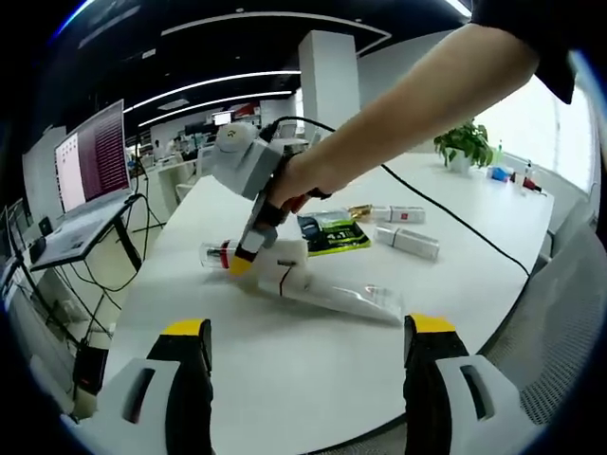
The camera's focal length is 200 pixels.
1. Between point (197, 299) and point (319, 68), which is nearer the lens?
Point (197, 299)
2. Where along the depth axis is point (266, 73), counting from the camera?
3.98 m
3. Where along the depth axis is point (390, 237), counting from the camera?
0.33 m
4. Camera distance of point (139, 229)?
2.09 m
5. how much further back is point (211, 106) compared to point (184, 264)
4.45 m
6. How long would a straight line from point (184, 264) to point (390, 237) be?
0.38 m
